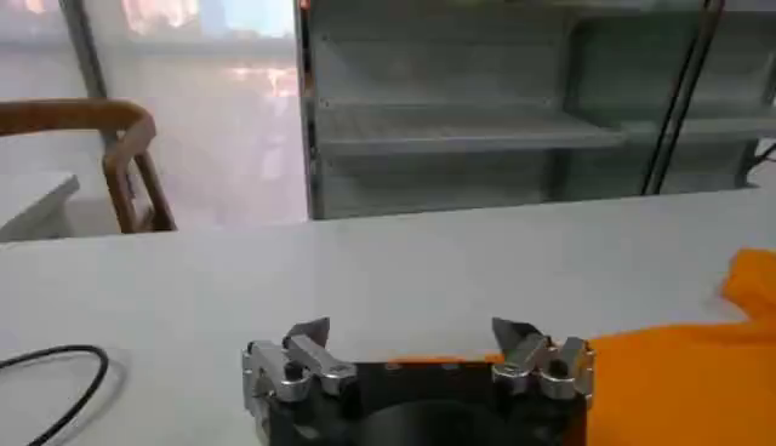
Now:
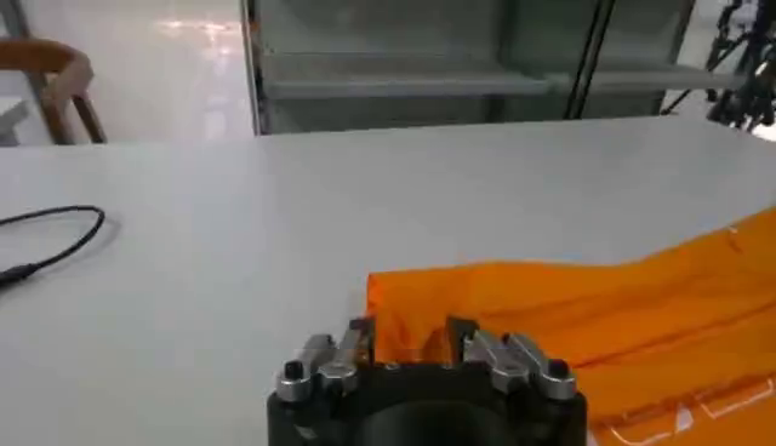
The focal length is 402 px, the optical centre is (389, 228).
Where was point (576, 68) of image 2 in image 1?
[663, 115]
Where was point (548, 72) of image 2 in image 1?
[625, 121]
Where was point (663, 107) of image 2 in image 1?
[756, 154]
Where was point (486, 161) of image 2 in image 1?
[587, 263]
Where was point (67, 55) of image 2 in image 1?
[135, 114]
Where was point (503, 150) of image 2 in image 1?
[605, 244]
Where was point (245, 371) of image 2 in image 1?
out of view
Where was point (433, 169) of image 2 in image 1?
[520, 275]
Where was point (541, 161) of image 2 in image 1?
[659, 262]
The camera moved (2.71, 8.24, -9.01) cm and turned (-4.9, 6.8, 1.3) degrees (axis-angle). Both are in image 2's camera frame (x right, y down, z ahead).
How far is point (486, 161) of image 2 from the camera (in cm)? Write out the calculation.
Same point in image 1: (587, 263)
Lens distortion: small
Corrected for the turn = (587, 263) rotated by (4.9, -6.8, -1.3) degrees = (531, 224)
Shift in y = 224 − 161 = 63 px
Pixels from centre = 224 − 228 = -4 px
Depth = (focal length × move down − pixels from centre × move ahead) ÷ shift = (402 × 8.24 − (-4) × (-9.01)) ÷ 63 = (3312.48 − 36.04) ÷ 63 = 3276.44 ÷ 63 = 52.0 cm
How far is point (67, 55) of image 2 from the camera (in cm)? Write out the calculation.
Same point in image 1: (135, 114)
Lens distortion: small
Corrected for the turn = (135, 114) rotated by (4.9, -6.8, -1.3) degrees = (50, 71)
Shift in x = 50 − 67 = -17 px
Pixels from centre = 50 − 389 = -339 px
Depth = (focal length × move right − pixels from centre × move ahead) ÷ shift = (402 × 2.71 − (-339) × (-9.01)) ÷ (-17) = (1089.42 − 3054.39) ÷ (-17) = -1964.97 ÷ (-17) = 115.6 cm
